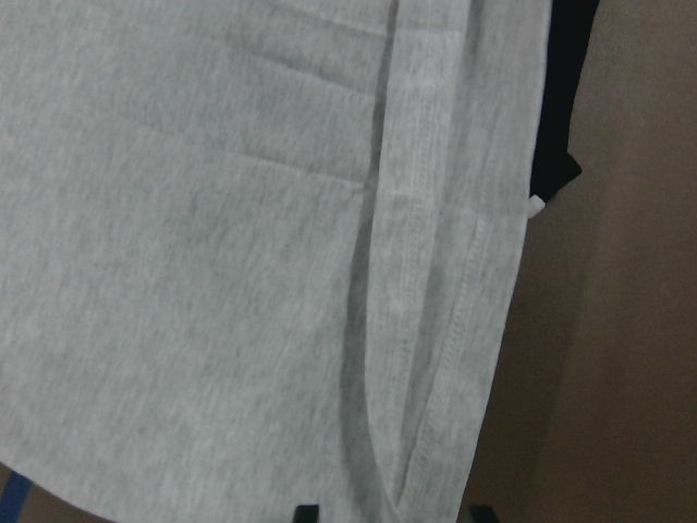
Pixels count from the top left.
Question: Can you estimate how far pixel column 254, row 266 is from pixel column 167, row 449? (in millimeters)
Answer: 77 millimeters

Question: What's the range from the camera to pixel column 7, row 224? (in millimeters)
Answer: 203 millimeters

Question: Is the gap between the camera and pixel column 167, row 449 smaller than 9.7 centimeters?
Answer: no

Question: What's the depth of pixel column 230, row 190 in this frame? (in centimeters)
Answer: 20.4 centimeters

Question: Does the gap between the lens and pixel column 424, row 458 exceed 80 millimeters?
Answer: yes

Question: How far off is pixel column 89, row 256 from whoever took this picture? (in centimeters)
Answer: 20.1 centimeters

